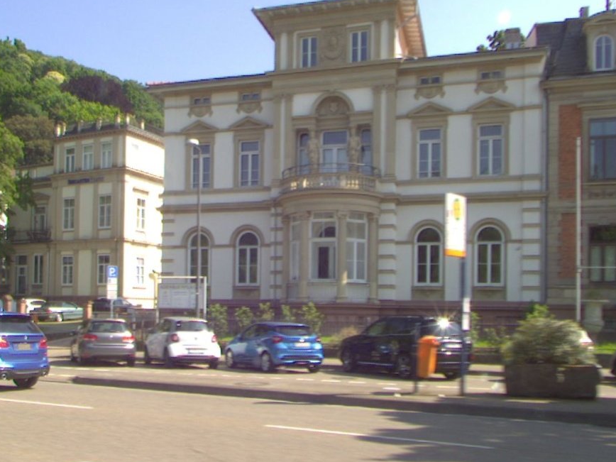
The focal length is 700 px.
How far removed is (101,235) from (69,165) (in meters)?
6.45

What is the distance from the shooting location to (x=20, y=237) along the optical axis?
57121mm

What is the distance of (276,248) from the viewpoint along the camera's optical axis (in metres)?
31.5

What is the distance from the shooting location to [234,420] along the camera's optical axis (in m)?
9.60

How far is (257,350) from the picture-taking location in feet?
66.5

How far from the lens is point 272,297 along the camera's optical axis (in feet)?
103

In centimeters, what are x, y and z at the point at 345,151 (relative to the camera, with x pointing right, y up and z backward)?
(162, 341, -3227)

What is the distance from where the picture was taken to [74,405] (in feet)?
35.0

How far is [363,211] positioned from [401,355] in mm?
11125

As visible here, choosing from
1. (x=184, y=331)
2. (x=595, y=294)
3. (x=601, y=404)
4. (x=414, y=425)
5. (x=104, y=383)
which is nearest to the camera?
(x=414, y=425)

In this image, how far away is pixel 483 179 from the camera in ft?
101

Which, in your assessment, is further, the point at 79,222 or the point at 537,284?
the point at 79,222

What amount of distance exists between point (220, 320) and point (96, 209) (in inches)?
1095

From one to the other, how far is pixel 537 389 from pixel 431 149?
781 inches

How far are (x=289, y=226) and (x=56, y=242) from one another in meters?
28.5

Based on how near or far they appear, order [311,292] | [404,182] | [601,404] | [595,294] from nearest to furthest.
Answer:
[601,404]
[595,294]
[311,292]
[404,182]

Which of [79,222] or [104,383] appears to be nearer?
[104,383]

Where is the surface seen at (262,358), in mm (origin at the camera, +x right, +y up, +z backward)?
(-1365, -3585, -20148)

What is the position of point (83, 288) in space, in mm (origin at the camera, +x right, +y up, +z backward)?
(-17053, -4115, -51177)

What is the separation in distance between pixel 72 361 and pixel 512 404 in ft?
51.8

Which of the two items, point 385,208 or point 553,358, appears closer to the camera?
point 553,358

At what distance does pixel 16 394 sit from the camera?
1217 cm

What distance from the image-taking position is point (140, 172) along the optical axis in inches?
2029
